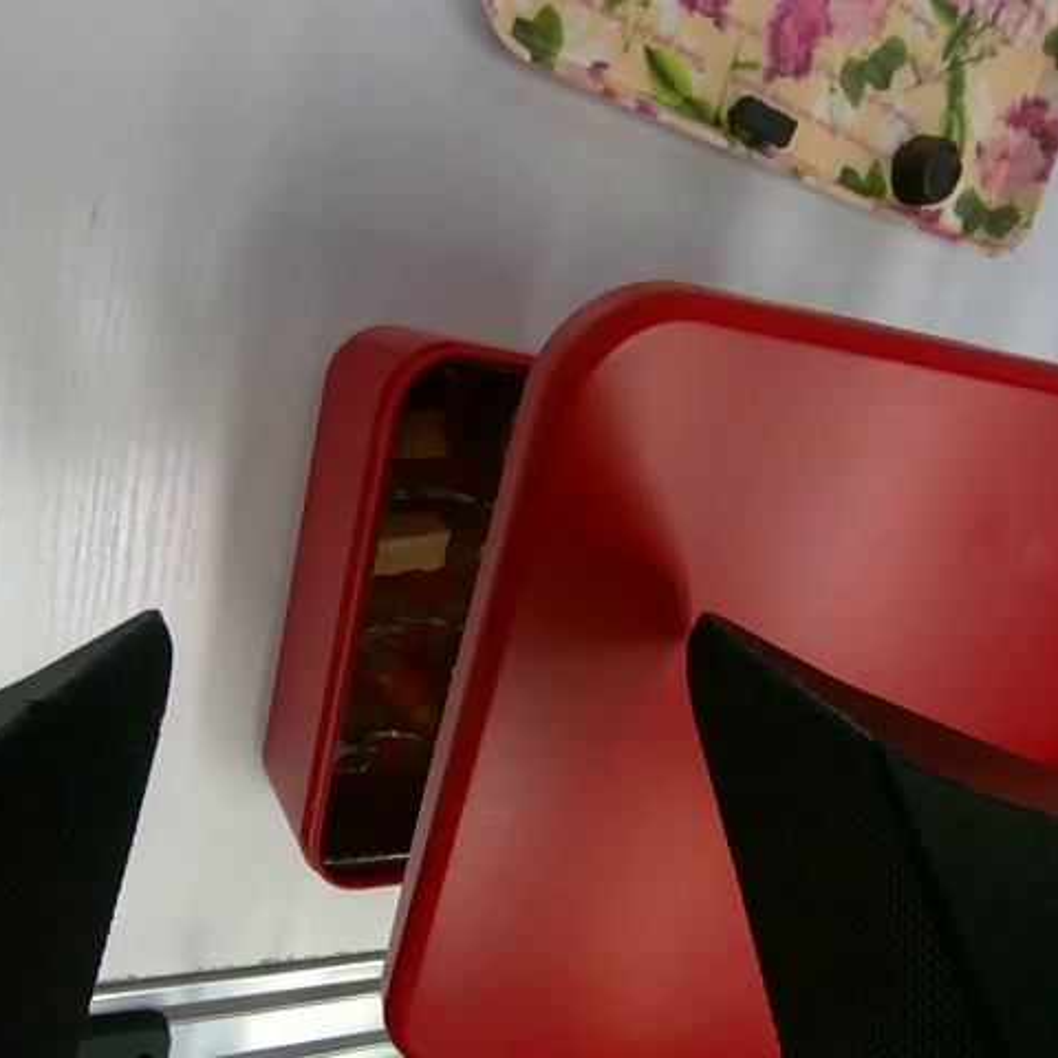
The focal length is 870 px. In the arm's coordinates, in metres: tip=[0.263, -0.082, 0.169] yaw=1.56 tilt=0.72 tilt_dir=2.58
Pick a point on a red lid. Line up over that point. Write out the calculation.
Red lid: at (913, 508)
Spot straight below the gripper: (232, 467)
Gap right in the image ≈ 0.082 m
Gap up in the image ≈ 0.021 m (measured in the arm's xy plane; from this camera angle, the point appears below the landing spot)
Image right, in the arm's axes = (cos(yaw), sin(yaw)) = (cos(1.56), sin(1.56)) = (0.011, 1.000)
Image up, in the arm's axes = (-sin(yaw), cos(yaw)) = (-1.000, 0.011)
Move = gap right × image right + gap up × image up = 0.082 × (0.011, 1.000) + 0.021 × (-1.000, 0.011) = (-0.020, 0.082) m
Goal = tip + move = (0.263, -0.082) + (-0.020, 0.082) = (0.243, 0.000) m
Distance to move = √((-0.020)² + 0.082²) = 0.084 m
Lined up already (within 0.02 m)? 0.084 ≥ 0.02, so no
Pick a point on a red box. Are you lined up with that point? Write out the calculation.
Red box: at (373, 373)
Spot straight below the gripper: (232, 467)
Gap right in the image ≈ 0.036 m
Gap up in the image ≈ 0.033 m
Image right, in the arm's axes = (cos(yaw), sin(yaw)) = (cos(1.56), sin(1.56)) = (0.011, 1.000)
Image up, in the arm's axes = (-sin(yaw), cos(yaw)) = (-1.000, 0.011)
Move = gap right × image right + gap up × image up = 0.036 × (0.011, 1.000) + 0.033 × (-1.000, 0.011) = (-0.033, 0.036) m
Goal = tip + move = (0.263, -0.082) + (-0.033, 0.036) = (0.230, -0.046) m
Distance to move = √((-0.033)² + 0.036²) = 0.049 m
Lined up (within 0.02 m)? 0.049 ≥ 0.02, so no
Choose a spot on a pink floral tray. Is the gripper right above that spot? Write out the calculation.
Pink floral tray: at (918, 109)
Spot straight below the gripper: (232, 467)
Gap right in the image ≈ 0.294 m
Gap up in the image ≈ 0.130 m
Image right, in the arm's axes = (cos(yaw), sin(yaw)) = (cos(1.56), sin(1.56)) = (0.011, 1.000)
Image up, in the arm's axes = (-sin(yaw), cos(yaw)) = (-1.000, 0.011)
Move = gap right × image right + gap up × image up = 0.294 × (0.011, 1.000) + 0.130 × (-1.000, 0.011) = (-0.127, 0.295) m
Goal = tip + move = (0.263, -0.082) + (-0.127, 0.295) = (0.136, 0.213) m
Distance to move = √((-0.127)² + 0.295²) = 0.321 m
Lined up (within 0.02 m)? 0.321 ≥ 0.02, so no
